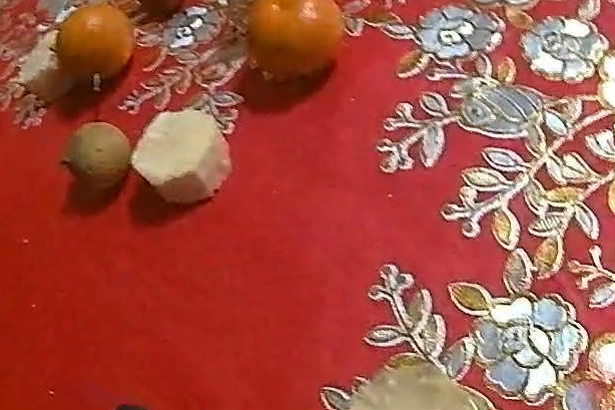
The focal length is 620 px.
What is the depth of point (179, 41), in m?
0.23
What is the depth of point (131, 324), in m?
0.18
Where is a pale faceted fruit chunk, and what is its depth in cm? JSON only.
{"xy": [179, 154], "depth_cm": 18.7}
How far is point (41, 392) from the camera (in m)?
0.18
